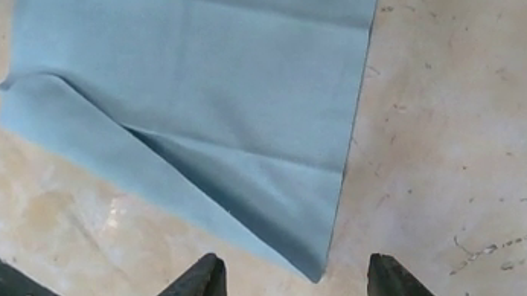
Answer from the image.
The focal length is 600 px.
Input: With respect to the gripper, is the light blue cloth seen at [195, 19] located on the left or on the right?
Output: left
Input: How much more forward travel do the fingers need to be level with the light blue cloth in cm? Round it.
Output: 10 cm
